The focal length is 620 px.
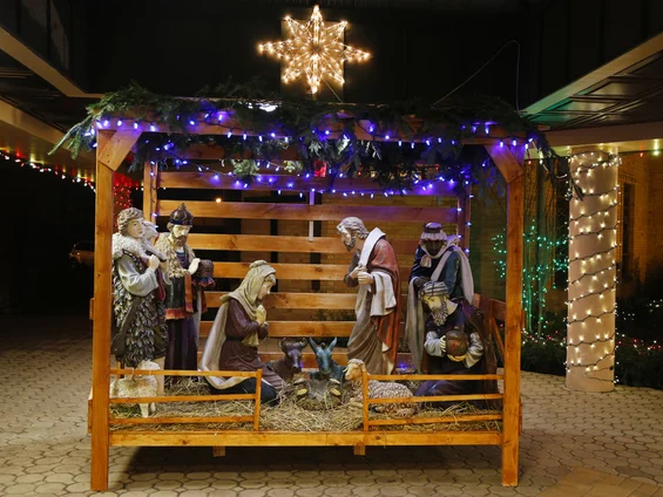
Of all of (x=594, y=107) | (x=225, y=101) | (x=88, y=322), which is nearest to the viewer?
(x=225, y=101)

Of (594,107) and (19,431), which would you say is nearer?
(19,431)

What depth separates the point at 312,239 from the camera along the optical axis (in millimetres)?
6993

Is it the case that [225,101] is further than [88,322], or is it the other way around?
[88,322]

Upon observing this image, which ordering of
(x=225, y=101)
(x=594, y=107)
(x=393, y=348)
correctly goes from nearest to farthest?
(x=225, y=101), (x=393, y=348), (x=594, y=107)

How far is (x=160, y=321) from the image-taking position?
17.3 feet

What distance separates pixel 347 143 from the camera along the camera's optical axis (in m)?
5.05

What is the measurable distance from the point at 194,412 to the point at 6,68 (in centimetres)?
398

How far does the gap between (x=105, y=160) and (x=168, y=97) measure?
643 mm

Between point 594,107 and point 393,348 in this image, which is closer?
point 393,348

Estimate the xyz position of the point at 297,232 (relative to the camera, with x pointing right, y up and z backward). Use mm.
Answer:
(-645, 300, -11838)

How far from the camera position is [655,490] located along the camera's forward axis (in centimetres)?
472

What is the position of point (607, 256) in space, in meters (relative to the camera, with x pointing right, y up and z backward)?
(3.52, -0.10, -7.97)

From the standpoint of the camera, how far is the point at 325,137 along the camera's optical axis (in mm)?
4770

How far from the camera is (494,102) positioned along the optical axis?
15.7 ft

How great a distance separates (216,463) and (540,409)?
3.82m

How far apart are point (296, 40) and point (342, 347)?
5.08 meters

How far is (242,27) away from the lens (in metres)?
7.34

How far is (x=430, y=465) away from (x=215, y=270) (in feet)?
10.1

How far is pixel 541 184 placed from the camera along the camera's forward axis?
10467 mm

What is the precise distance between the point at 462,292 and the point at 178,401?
8.66 feet

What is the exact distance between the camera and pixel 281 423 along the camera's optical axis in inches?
190

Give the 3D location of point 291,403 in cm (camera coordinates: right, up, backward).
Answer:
(-33, -130, -521)
